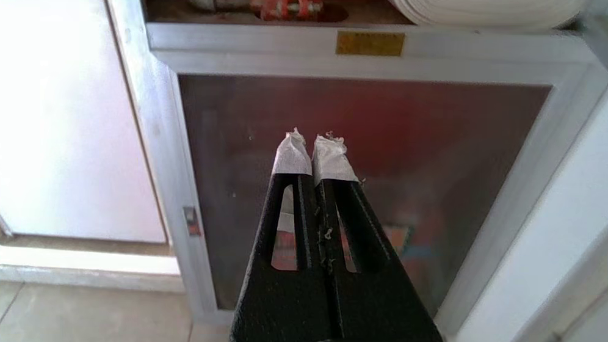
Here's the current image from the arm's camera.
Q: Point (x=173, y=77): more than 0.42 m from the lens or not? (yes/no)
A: yes
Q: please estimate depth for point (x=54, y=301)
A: approx. 1.211 m
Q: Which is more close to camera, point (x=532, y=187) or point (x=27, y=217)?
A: point (x=532, y=187)
